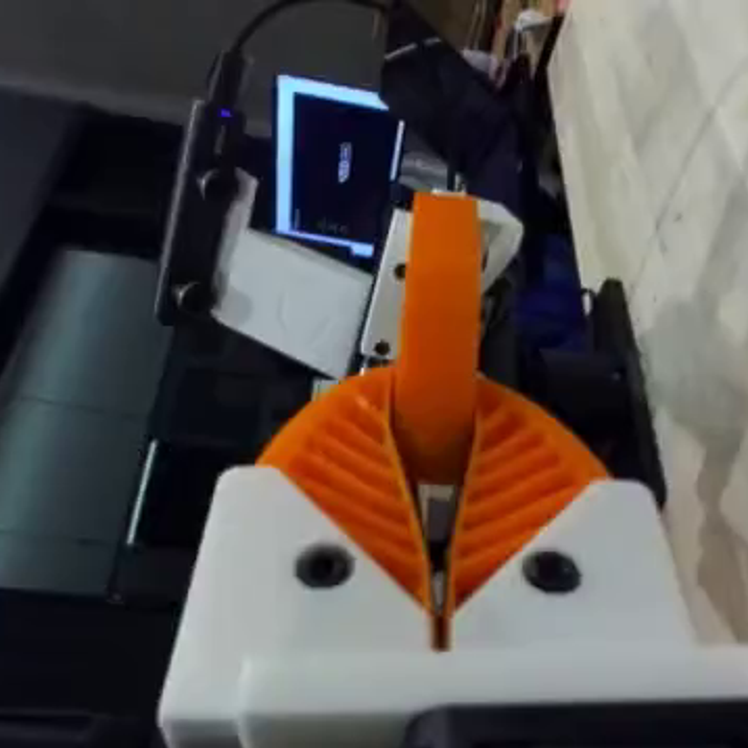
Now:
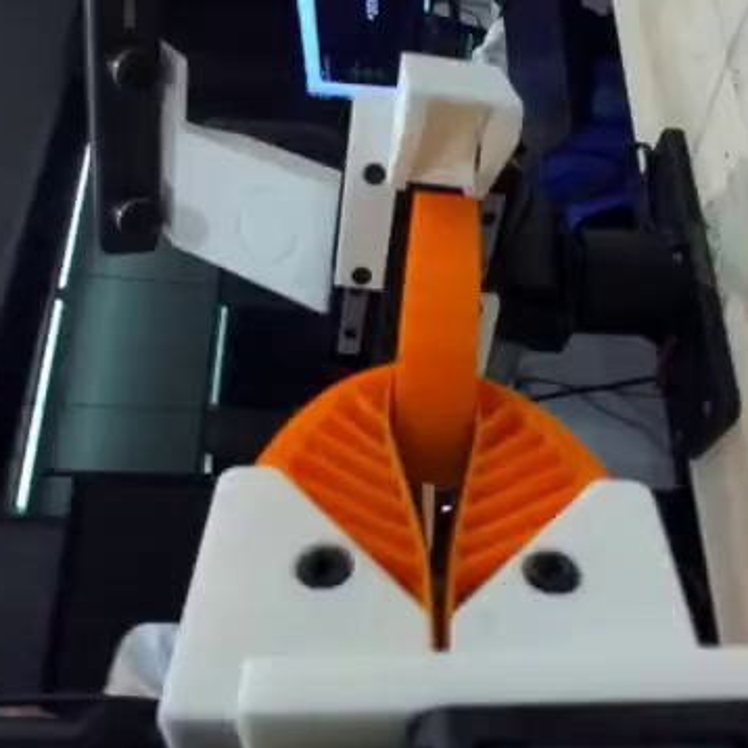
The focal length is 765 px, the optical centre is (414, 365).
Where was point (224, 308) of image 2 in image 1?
[154, 442]
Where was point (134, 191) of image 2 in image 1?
[194, 277]
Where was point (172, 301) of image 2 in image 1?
[107, 429]
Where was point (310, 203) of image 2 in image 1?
[341, 294]
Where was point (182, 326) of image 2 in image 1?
[114, 455]
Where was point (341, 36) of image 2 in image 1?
[311, 195]
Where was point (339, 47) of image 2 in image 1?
[308, 204]
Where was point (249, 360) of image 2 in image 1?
[179, 495]
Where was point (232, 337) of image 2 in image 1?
[164, 470]
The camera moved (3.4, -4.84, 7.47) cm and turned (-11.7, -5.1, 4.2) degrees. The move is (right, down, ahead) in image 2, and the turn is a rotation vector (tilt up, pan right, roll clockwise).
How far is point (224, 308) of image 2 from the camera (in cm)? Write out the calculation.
Match in image 1: (154, 442)
Lens distortion: small
Without the rotation = (154, 442) rotated by (11.7, 5.1, -4.2) degrees = (229, 301)
Disparity in y = 301 - 308 = -7 px, too small to triangulate
Depth by eye ≈ 398.4 cm
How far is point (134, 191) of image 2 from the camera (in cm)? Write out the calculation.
Match in image 1: (194, 277)
Lens distortion: small
Without the rotation = (194, 277) rotated by (11.7, 5.1, -4.2) degrees = (247, 131)
Disparity in x = 247 - 134 = 113 px
Pixels from centre = 247 - 414 = -167 px
Depth = (focal length * move right - pixels from centre * move ahead) / disparity = (765 * 3.4 - (-167) * 7.47) / 113 = (2601 - (-1247.49)) / 113 = 3848.49 / 113 = 34.1 cm
